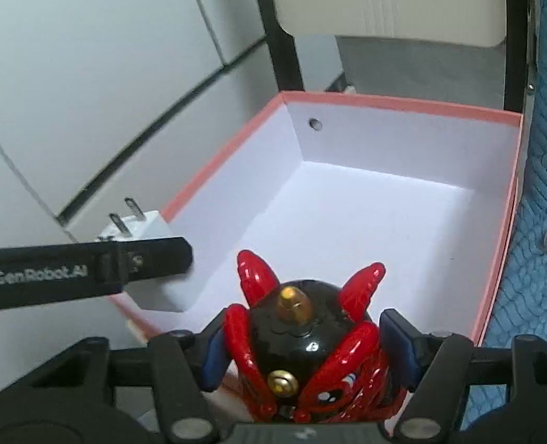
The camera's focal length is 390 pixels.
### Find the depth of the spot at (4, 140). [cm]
35.4 cm

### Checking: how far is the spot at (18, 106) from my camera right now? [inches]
14.1 in

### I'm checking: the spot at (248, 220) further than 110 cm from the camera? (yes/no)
No

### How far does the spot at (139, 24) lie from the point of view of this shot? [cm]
45.8 cm

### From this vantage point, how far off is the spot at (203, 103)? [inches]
23.1 in

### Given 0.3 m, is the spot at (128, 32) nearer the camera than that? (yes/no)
No

